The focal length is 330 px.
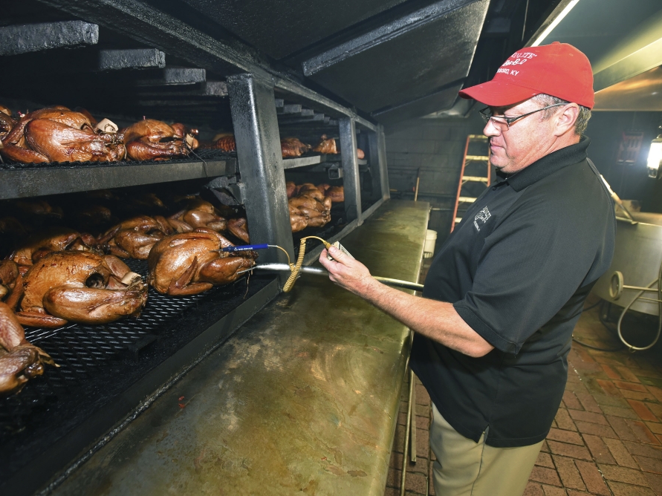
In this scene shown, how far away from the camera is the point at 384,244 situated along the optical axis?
391cm

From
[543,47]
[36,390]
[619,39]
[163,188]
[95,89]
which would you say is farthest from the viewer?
[619,39]

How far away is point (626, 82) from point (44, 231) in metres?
7.81

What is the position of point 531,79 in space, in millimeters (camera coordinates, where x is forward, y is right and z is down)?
(1493, 911, -765)

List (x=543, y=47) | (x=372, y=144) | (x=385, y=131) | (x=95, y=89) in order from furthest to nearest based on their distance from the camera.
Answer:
(x=385, y=131) → (x=372, y=144) → (x=95, y=89) → (x=543, y=47)

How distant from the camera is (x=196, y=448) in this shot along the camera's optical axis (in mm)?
1213

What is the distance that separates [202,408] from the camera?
140 centimetres

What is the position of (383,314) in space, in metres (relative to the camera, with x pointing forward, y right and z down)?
(2.24, 0.36, 0.46)

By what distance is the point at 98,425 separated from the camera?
47.4 inches

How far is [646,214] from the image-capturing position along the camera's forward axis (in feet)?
17.1

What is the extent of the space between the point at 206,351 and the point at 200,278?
1.62 feet

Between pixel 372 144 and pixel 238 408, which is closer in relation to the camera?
pixel 238 408

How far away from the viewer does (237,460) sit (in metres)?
1.17

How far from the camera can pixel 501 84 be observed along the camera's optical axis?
1583mm

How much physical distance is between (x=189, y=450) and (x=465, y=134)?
10413 millimetres

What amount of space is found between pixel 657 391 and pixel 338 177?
472cm

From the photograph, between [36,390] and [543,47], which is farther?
[543,47]

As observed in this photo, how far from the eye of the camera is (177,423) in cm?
132

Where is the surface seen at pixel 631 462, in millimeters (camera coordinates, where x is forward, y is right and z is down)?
(3034, 2765, 1982)

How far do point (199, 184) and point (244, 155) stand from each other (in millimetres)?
1556

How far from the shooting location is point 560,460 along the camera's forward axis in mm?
3047

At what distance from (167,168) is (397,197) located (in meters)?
7.48

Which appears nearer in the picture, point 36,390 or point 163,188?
point 36,390
